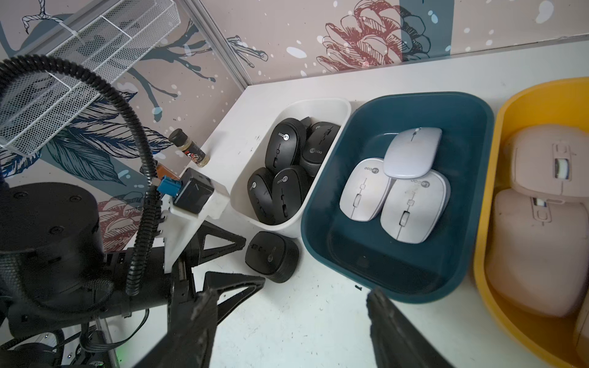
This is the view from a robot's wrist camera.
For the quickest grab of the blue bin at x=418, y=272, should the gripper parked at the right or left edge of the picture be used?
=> right
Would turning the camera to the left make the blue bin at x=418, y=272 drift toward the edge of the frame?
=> yes
